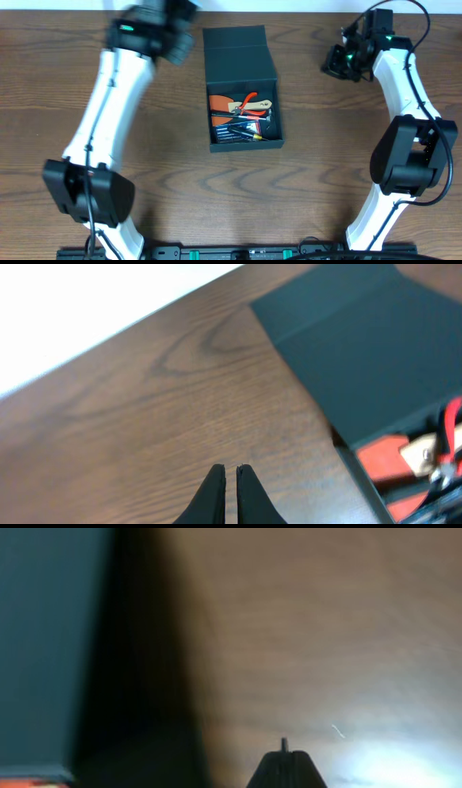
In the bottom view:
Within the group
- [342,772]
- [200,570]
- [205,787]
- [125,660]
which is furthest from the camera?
[125,660]

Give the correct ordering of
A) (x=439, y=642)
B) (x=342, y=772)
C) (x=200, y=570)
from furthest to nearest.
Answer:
(x=200, y=570) > (x=342, y=772) > (x=439, y=642)

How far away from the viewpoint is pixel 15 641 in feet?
0.832

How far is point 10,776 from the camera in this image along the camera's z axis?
0.213 m

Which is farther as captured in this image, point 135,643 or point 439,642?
point 135,643

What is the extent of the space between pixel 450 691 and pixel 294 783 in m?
0.126

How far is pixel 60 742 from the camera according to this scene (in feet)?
0.652

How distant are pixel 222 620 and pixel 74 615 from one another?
73 mm

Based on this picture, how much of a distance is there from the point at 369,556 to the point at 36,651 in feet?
0.565

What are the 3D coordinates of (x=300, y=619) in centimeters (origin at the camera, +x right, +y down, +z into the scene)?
(3.3, -1.8, 20.6)

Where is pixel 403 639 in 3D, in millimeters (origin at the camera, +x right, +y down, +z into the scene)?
(73, -8, 180)

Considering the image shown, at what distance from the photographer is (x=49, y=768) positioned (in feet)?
0.644

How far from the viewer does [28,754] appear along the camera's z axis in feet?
0.679

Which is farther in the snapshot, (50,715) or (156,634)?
(156,634)

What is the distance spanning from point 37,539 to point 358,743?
223 mm

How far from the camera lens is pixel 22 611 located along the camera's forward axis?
0.852 feet

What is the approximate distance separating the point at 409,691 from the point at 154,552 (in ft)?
0.506

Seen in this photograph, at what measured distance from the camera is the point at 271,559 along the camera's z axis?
0.208m

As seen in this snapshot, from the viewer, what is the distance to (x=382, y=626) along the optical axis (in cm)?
18.4

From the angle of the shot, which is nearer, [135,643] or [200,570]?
[200,570]

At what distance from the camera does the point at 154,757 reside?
0.767ft

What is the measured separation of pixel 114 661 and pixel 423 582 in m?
0.186

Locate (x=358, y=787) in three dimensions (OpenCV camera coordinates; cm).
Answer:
(6.0, 6.1, 20.6)
